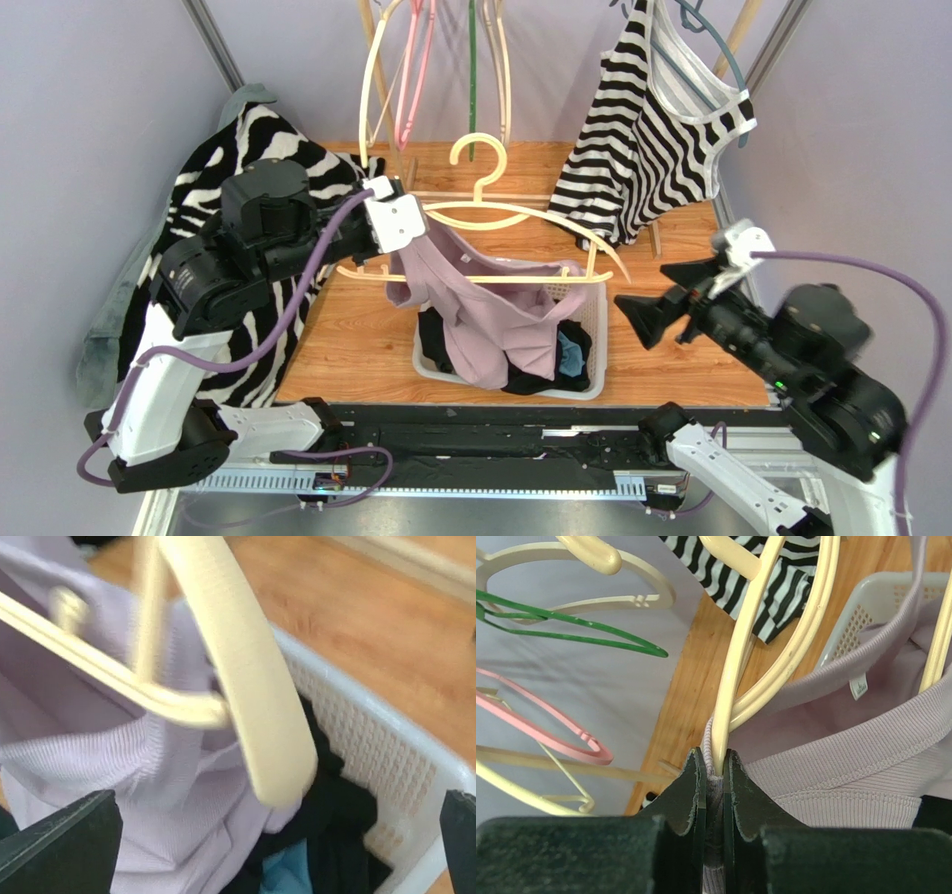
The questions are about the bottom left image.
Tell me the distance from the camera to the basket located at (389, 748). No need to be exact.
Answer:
Around 0.49 m.
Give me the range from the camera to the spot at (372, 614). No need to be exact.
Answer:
Around 0.66 m.
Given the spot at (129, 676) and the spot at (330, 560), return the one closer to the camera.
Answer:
The spot at (129, 676).
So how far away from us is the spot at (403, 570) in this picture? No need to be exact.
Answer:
Around 0.68 m.
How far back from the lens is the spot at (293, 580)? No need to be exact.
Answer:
Around 0.71 m.
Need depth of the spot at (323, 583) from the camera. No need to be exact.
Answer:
Around 0.70 m.
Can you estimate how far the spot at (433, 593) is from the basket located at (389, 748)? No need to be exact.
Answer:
Around 0.26 m.
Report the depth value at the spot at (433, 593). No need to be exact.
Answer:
Around 0.66 m.
